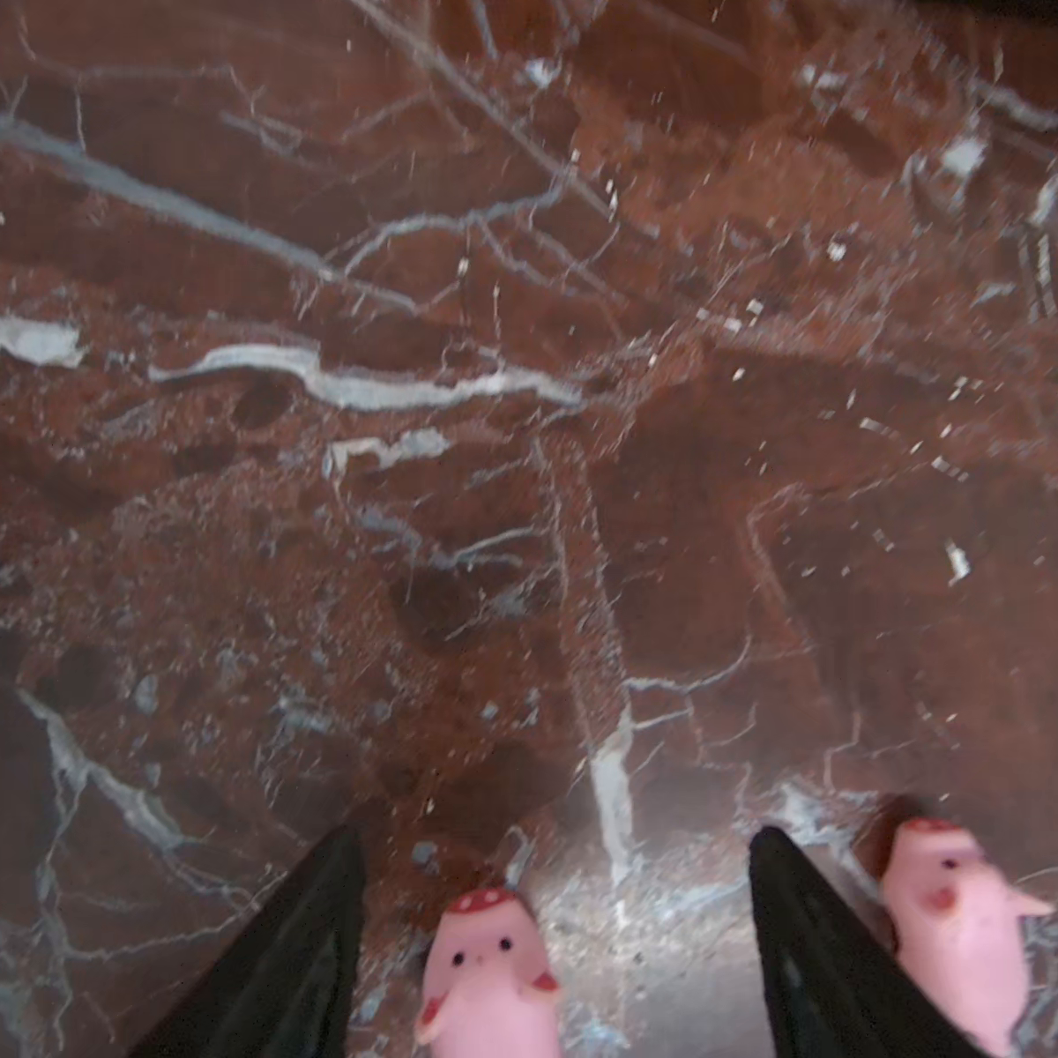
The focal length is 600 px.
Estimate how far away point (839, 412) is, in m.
0.209
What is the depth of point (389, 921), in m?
0.157
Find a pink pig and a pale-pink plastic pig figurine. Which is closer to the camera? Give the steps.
Pink pig: at (957, 909), depth ≈ 15.6 cm
Pale-pink plastic pig figurine: at (492, 989), depth ≈ 13.4 cm
Comparison: 13.4 < 15.6
Answer: pale-pink plastic pig figurine
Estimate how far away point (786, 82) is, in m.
0.232
